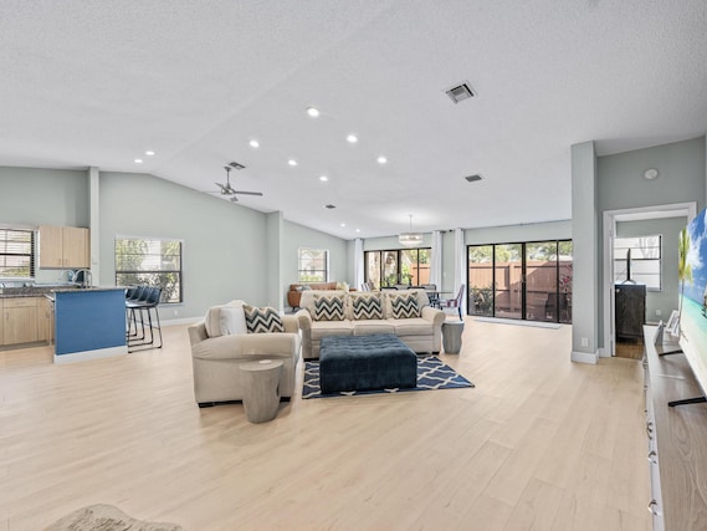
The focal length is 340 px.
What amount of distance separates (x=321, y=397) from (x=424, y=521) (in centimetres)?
175

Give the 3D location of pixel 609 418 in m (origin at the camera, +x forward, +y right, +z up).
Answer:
(2.67, 2.09, -1.25)

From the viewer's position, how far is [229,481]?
2.03 meters

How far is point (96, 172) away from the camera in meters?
6.88

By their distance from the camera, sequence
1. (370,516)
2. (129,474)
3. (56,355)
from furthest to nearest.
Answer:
(56,355) > (129,474) > (370,516)

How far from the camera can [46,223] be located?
6631mm

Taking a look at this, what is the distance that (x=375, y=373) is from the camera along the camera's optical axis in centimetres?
337

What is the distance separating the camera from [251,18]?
8.96 ft

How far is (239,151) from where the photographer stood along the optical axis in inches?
235

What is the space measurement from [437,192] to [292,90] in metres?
3.71

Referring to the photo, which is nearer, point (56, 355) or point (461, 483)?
point (461, 483)

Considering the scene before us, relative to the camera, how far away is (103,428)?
9.17 ft

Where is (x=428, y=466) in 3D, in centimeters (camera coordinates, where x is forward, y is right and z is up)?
(209, 47, -125)

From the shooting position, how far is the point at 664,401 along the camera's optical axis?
57.2 inches

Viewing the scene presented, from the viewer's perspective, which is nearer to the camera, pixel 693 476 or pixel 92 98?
pixel 693 476

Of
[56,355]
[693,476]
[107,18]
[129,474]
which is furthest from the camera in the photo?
[56,355]

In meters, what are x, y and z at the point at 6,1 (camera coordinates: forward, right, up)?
(2.55, -2.45, 1.87)

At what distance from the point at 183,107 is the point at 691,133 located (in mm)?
6181

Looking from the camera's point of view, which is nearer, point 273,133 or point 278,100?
point 278,100

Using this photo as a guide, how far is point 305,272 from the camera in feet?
37.3

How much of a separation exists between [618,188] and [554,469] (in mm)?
4152

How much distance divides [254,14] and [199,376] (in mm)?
3049

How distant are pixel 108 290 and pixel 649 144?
303 inches
